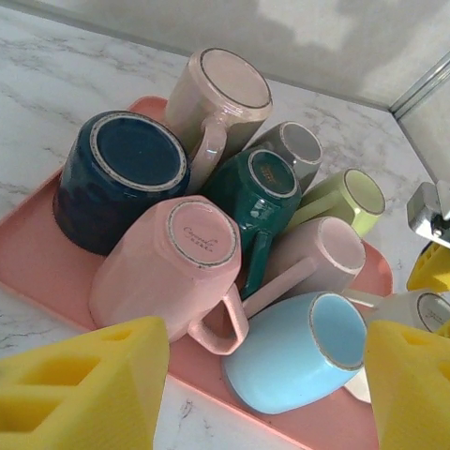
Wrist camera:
Operator: check: width of the light blue mug at (299, 353) < 10 cm?
[A] No [B] Yes
Robot: [B] Yes
Operator: Tell me how long the light blue mug at (299, 353) is, end to end.
[A] 23.5 cm [B] 11.9 cm
Robot: [B] 11.9 cm
Operator: How do the pink mug at (172, 267) and the pink tray compare, which is closer to the camera?
[A] the pink mug [B] the pink tray
Robot: [A] the pink mug
